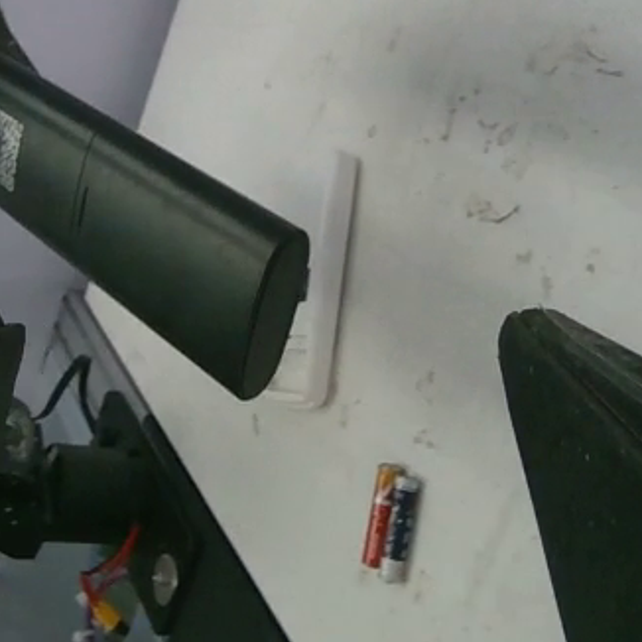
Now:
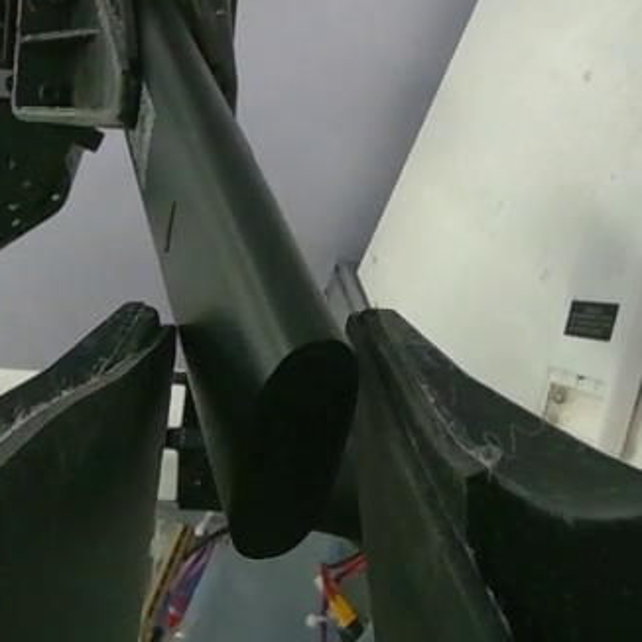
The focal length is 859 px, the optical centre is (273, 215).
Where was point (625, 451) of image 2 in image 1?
[330, 392]
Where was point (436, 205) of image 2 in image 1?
hidden
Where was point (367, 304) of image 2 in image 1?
[99, 327]
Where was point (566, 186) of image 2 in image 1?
[260, 180]
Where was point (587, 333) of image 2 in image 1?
hidden
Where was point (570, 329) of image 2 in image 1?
hidden
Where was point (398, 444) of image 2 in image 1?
on the gripper
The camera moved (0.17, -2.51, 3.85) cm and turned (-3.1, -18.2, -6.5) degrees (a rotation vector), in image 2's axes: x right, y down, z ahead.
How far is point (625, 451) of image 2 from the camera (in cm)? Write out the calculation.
In image 1: (330, 392)
Lens distortion: small
With the camera's turn undone = (330, 392) rotated by (3.1, 18.2, 6.5) degrees = (597, 376)
Parallax in y = 376 - 451 = -75 px
Pixels from centre = 376 - 215 = 161 px
Depth = (focal length * move down - pixels from centre * move ahead) / parallax = (859 * (-2.51) - 161 * 3.85) / (-75) = (-2156.09 - 619.85) / (-75) = -2775.94 / (-75) = 37.0 cm
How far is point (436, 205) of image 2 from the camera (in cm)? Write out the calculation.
In image 1: hidden, so can't triangulate
Estimated depth ~ 65.3 cm
